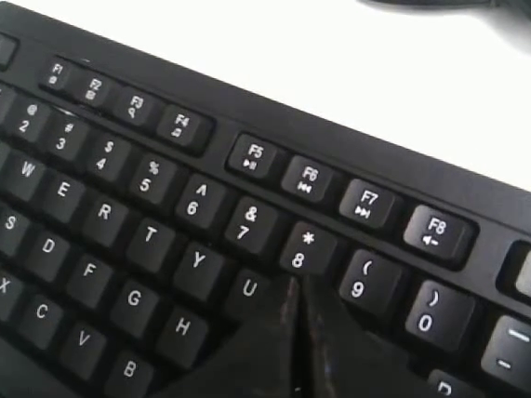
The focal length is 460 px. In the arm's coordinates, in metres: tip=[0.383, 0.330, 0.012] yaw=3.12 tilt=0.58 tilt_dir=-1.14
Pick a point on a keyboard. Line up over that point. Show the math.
Keyboard: pixel (161, 190)
Going straight down, the gripper lands at: (306, 330)
Gap right in the image ≈ -0.049 m
Gap up in the image ≈ 0.042 m
Image right, in the arm's axes = (cos(yaw), sin(yaw)) = (cos(3.12), sin(3.12)) = (-1.000, 0.022)
Image up, in the arm's axes = (-sin(yaw), cos(yaw)) = (-0.022, -1.000)
Move = gap right × image right + gap up × image up = -0.049 × (-1.000, 0.022) + 0.042 × (-0.022, -1.000) = (0.048, -0.043) m
Target = tip + move = (0.383, 0.330) + (0.048, -0.043) = (0.431, 0.287) m
Distance to move = √(0.048² + (-0.043)²) = 0.064 m
Lined up already (within 0.02 m)? 0.064 ≥ 0.02, so no
